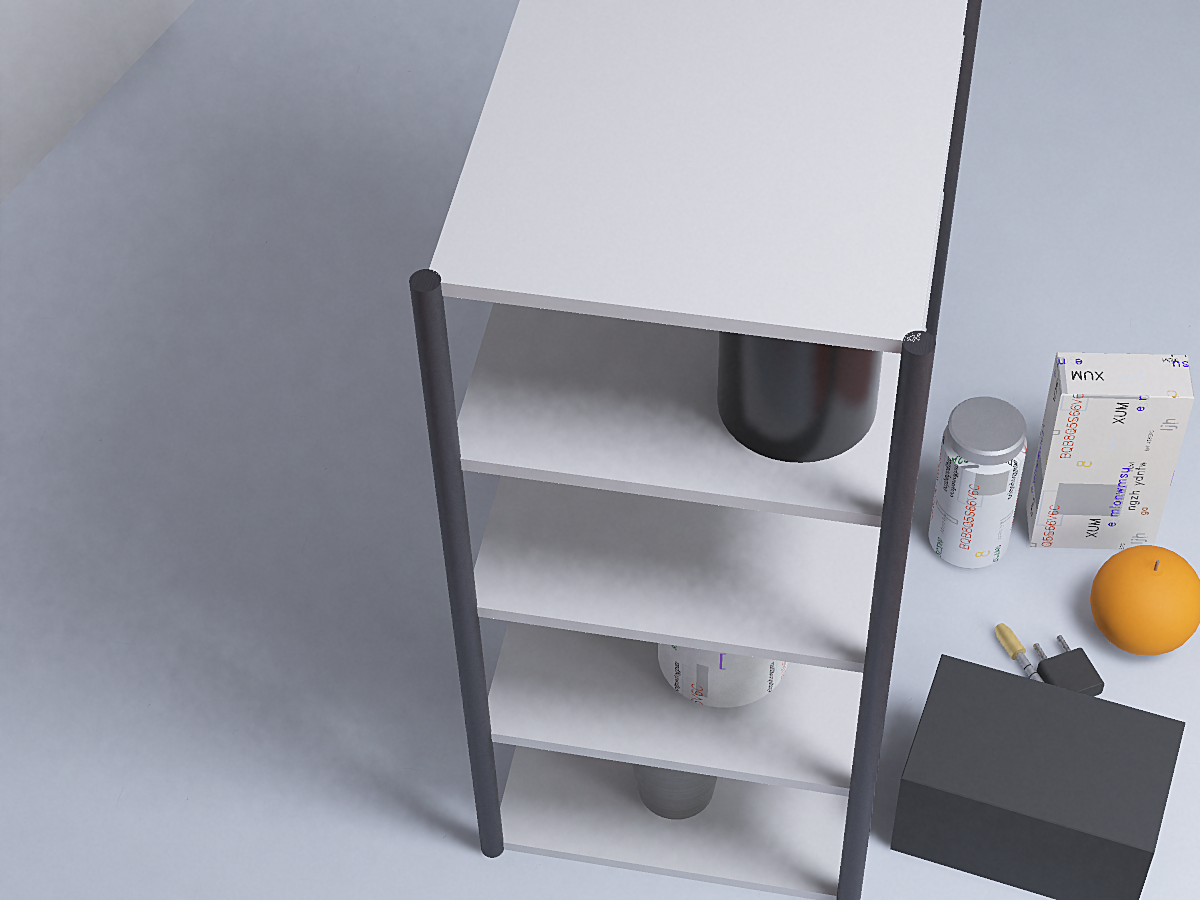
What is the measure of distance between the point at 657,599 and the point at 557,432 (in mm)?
148

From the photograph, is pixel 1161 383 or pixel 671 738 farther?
pixel 1161 383

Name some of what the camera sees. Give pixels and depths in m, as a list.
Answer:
- charger (1069, 670): 1.610 m

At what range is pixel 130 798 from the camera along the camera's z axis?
1578 millimetres

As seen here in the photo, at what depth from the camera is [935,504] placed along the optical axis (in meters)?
1.663

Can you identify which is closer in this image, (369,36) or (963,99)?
(963,99)

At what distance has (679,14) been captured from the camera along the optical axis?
4.078 feet

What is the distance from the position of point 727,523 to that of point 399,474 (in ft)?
1.519

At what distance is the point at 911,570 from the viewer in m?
1.690

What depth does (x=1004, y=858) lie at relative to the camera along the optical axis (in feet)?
4.904

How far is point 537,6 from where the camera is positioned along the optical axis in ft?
4.102

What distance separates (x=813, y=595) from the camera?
1326 millimetres

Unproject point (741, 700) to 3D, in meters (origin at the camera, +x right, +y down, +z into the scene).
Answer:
(0.090, 0.159, 1.429)

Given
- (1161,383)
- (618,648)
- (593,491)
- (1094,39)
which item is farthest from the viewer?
(1094,39)

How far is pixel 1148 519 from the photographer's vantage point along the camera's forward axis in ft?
5.469

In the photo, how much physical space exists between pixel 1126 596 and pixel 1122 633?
1.10 inches

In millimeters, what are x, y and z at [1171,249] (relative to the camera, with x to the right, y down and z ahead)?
(483, -169, 1898)

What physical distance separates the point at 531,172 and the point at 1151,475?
0.656 metres
